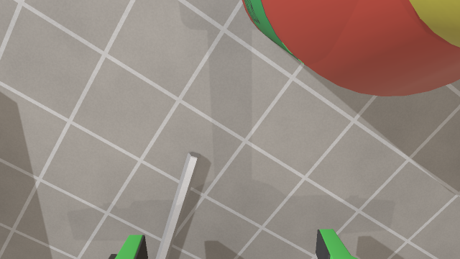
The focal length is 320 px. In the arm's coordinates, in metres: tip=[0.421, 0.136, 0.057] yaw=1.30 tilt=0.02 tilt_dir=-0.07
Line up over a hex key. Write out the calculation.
Hex key: pixel (178, 204)
Spot straight below the gripper: (230, 207)
Error right in the image ≈ -0.026 m
Error up in the image ≈ 0.006 m
Image right, in the arm's axes = (cos(yaw), sin(yaw)) = (cos(1.30), sin(1.30)) = (0.267, 0.964)
Image up, in the arm's axes = (-sin(yaw), cos(yaw)) = (-0.964, 0.267)
Move = error right * image right + error up * image up = -0.026 * (0.267, 0.964) + 0.006 * (-0.964, 0.267) = (-0.013, -0.023) m
New position = tip + move = (0.421, 0.136) + (-0.013, -0.023) = (0.408, 0.113) m
Distance to move = sqrt((-0.013)^2 + (-0.023)^2) = 0.026 m
Lined up already (within 0.02 m)? 0.026 >= 0.02, so no
